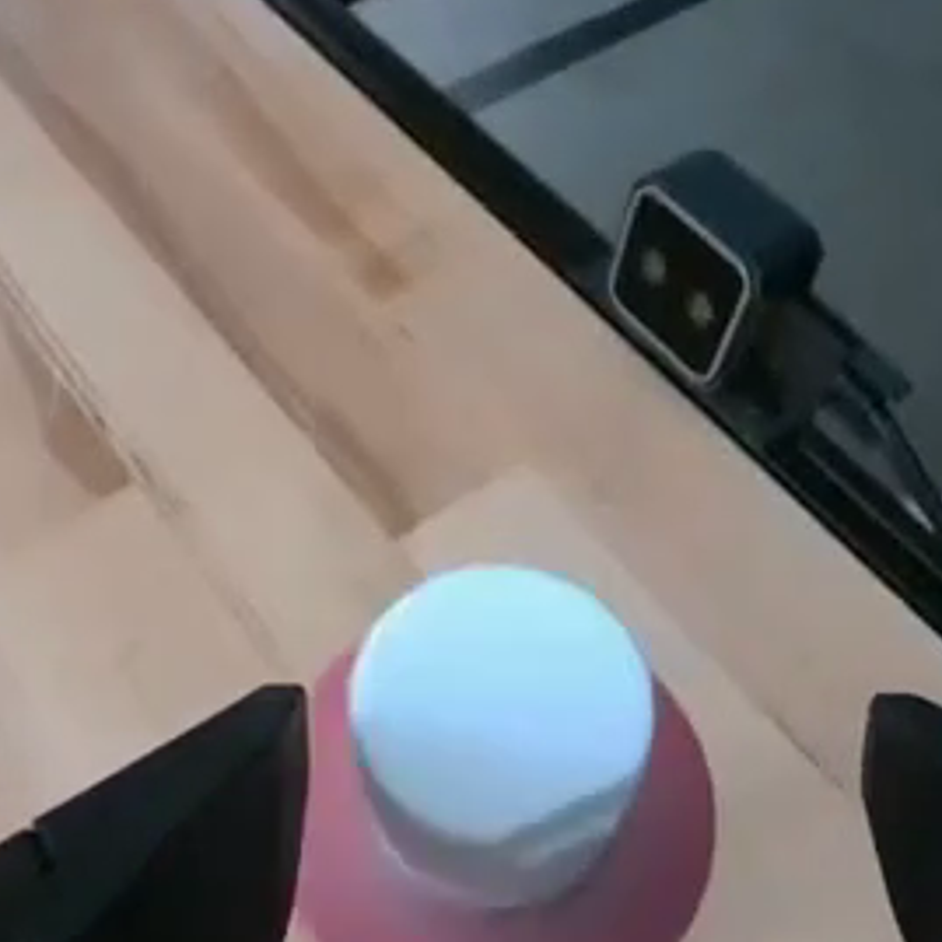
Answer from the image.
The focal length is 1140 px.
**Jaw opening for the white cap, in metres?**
0.026 m.

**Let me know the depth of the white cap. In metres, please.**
0.101 m.

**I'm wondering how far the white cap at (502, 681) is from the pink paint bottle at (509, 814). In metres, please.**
0.012 m.

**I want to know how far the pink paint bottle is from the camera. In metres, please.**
0.095 m.

